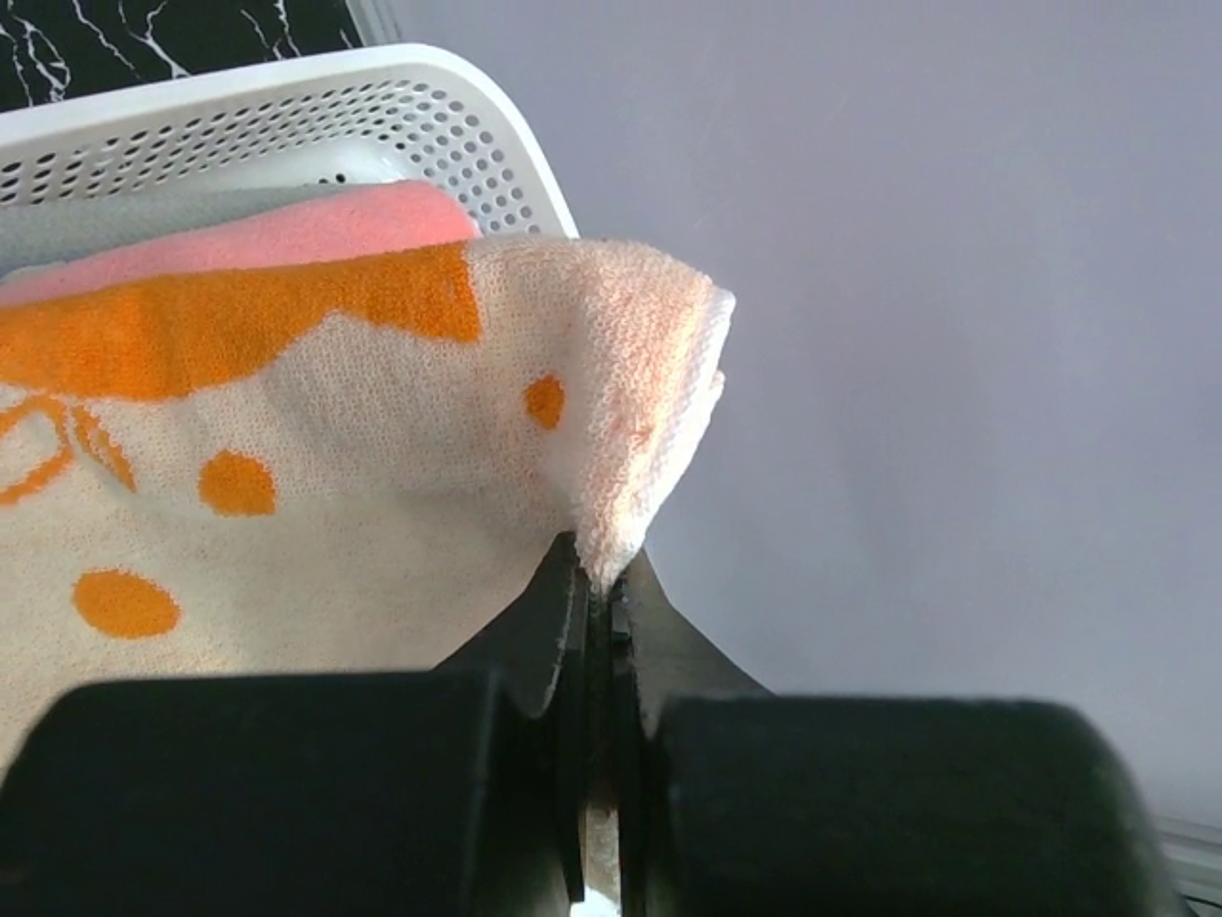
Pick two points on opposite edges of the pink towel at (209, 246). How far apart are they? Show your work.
Physical span: about 18.5 cm
Edge pixels: (12, 278), (458, 206)
Apparent span = sqrt((458 - 12)^2 + (278 - 206)^2) = 452 px
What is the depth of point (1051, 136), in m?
0.339
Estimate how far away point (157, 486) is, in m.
0.167
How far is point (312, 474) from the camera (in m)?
0.161
